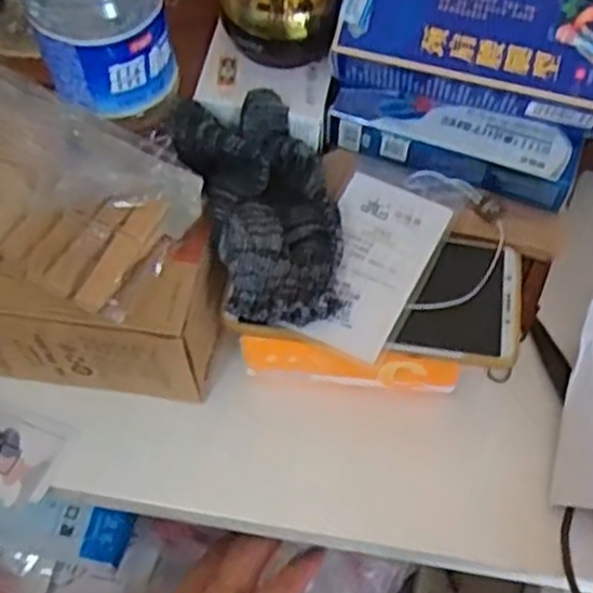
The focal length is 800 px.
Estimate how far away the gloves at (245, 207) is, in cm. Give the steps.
Opposite edges: (251, 90), (327, 318)
Real span ≈ 12.5 cm
Span in the image = √((327 - 251)² + (318 - 90)²) = 240 px
Depth = focal length · real span / span in the image = 800 · 12.5 / 240 = 41.7 cm
